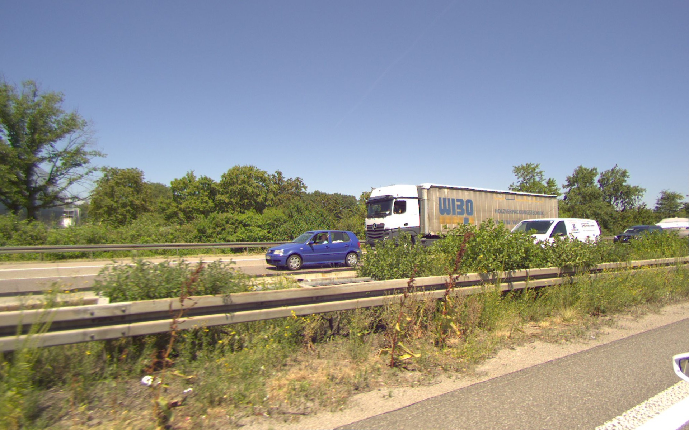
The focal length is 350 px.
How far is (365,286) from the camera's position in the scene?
13.9 ft

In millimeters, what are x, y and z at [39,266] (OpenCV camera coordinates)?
(-5260, 806, 6042)

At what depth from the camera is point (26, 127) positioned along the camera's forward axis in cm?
3017

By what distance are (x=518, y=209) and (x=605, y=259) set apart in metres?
19.4

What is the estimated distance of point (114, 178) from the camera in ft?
162

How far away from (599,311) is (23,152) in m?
37.3

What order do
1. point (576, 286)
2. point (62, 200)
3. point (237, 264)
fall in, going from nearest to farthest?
1. point (576, 286)
2. point (237, 264)
3. point (62, 200)

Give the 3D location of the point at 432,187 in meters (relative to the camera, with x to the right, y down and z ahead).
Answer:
(5.02, -1.69, 20.89)

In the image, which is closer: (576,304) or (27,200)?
(576,304)

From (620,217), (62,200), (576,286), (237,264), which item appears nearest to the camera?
(576,286)

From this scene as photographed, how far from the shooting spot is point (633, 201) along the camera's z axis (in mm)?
59236

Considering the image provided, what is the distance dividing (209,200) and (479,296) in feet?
179

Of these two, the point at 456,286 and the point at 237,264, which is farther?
the point at 237,264

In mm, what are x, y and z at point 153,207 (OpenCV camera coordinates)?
(-28684, -1471, 52179)

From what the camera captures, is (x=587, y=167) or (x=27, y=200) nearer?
(x=27, y=200)

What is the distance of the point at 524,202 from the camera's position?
25.6m

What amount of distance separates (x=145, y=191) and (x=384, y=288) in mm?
59414

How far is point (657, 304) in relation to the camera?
655 cm

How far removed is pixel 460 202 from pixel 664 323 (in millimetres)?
17055

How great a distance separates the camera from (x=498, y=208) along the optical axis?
24.0 meters

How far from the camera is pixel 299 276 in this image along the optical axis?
180 inches

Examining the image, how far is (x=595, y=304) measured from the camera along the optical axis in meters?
5.85

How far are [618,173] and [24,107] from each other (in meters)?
72.5
